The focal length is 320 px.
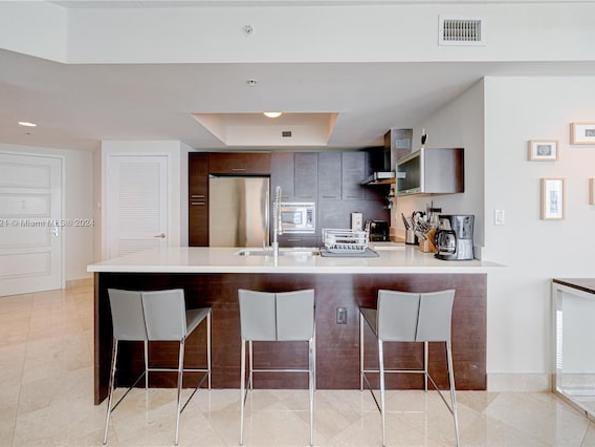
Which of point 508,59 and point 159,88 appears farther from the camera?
point 159,88

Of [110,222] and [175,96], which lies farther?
[110,222]

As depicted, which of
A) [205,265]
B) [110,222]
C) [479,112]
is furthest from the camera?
[110,222]

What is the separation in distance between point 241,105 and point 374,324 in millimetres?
2219

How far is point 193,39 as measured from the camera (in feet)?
6.73

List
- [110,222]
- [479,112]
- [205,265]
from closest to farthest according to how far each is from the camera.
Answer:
[205,265] < [479,112] < [110,222]

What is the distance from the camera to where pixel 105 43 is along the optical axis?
206 cm

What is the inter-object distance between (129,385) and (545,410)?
2.83 meters

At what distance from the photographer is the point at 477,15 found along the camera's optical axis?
80.6 inches

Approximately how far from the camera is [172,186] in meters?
4.44

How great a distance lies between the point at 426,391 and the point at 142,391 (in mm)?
2020

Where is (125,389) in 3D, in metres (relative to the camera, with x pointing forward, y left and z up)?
(2.27, 1.24, -1.19)

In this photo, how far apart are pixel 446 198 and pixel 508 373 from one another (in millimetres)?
1439

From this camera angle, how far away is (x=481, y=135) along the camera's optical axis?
7.73 ft

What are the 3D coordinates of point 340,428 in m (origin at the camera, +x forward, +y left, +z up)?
(1.88, -0.26, -1.22)

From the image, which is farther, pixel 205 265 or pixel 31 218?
pixel 31 218

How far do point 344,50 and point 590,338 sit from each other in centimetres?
266

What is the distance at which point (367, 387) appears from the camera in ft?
7.46

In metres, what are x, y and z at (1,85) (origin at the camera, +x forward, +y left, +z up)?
(2.44, 2.29, 1.07)

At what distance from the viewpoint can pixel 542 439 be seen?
1804 mm

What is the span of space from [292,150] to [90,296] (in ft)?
12.2

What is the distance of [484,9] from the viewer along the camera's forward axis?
205 centimetres

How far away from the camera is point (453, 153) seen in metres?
2.57
